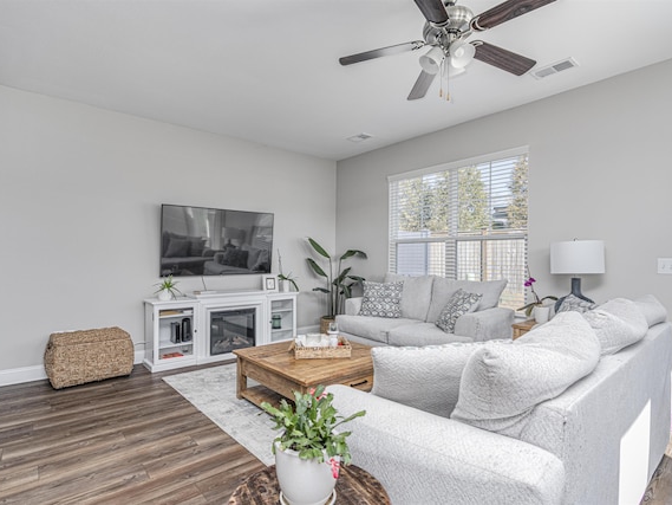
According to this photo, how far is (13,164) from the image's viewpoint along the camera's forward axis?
3511 mm

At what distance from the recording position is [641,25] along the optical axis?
103 inches

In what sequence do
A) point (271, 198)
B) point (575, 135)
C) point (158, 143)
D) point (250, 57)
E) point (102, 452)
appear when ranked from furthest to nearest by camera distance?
point (271, 198), point (158, 143), point (575, 135), point (250, 57), point (102, 452)

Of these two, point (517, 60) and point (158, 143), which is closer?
point (517, 60)

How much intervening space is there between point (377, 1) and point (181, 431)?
301 cm

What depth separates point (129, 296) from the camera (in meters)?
4.16

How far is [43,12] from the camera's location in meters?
2.42

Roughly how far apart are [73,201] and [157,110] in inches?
49.5

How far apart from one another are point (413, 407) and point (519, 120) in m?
3.59

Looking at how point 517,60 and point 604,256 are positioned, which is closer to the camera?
point 517,60

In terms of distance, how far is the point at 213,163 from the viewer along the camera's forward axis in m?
4.82

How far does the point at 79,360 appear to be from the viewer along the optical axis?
3.42 meters

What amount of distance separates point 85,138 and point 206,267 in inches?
72.2

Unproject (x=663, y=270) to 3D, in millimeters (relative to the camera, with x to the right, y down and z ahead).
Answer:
(2545, 138, 3120)

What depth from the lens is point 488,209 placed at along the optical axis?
429cm

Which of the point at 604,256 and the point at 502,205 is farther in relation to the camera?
the point at 502,205

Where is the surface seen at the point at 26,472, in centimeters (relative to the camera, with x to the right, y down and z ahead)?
(-171, 121, 209)

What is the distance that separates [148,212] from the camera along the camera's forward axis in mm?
4304

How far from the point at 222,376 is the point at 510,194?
346cm

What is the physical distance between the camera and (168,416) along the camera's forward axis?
2.84m

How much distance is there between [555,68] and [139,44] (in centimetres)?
320

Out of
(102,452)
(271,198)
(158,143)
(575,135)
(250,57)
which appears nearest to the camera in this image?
(102,452)

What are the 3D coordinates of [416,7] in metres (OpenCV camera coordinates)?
(0.49, -1.49, 2.39)
